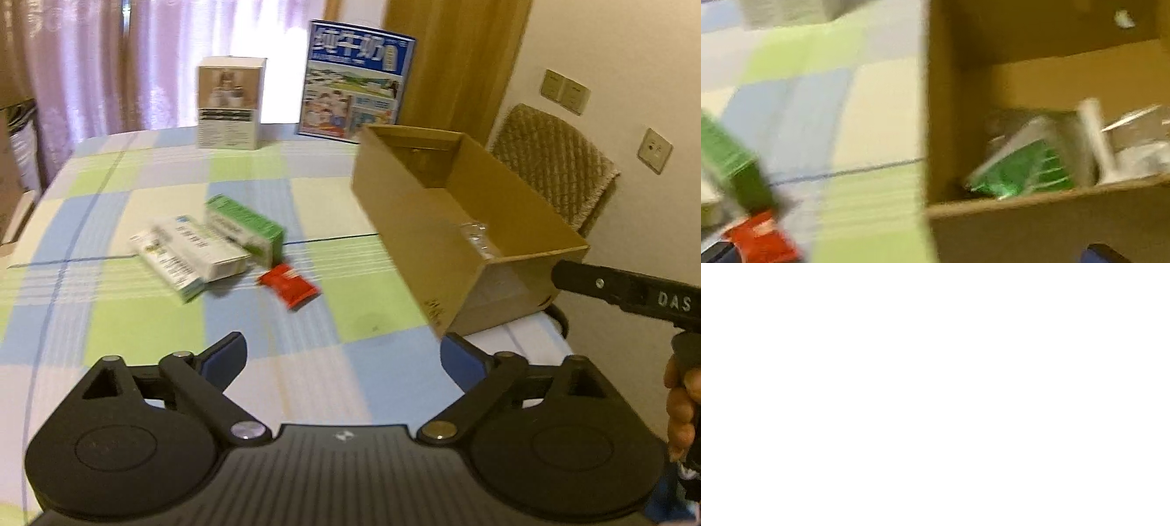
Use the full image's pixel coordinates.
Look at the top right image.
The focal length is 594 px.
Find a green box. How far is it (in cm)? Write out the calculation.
Pixel: (723, 156)
Endpoints: (712, 181), (753, 152)
Apparent size = √((753 - 712)² + (181 - 152)²) = 50 px
True size ≈ 4.0 cm
Distance = focal length · true size / apparent size = 594 · 4.0 / 50 = 47.5 cm
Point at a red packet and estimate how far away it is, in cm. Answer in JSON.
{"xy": [762, 243], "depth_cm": 42.2}
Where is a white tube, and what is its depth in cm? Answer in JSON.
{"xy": [1095, 140], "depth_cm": 40.8}
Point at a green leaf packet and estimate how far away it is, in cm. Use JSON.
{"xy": [1023, 173], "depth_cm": 34.7}
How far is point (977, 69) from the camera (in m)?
0.57
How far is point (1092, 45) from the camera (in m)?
0.56
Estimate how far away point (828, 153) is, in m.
0.52
